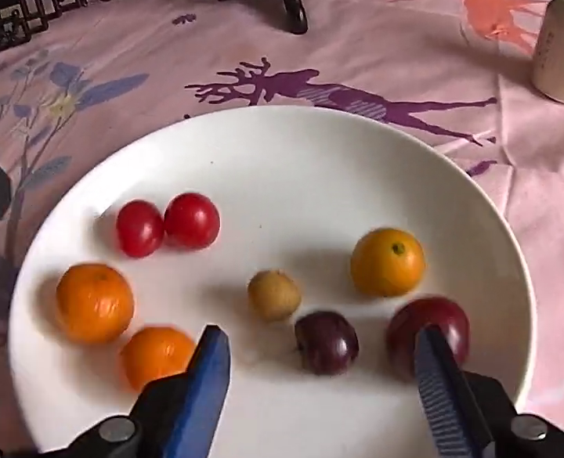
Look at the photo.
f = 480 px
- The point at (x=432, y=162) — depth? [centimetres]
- 26.4 cm.
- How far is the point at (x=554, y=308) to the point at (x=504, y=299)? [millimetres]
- 47 mm.
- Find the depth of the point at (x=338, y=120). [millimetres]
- 291 mm.
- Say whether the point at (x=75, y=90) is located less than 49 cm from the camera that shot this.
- Yes.
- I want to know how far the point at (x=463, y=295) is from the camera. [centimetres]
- 22.8 cm.
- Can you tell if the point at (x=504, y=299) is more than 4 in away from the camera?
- Yes.
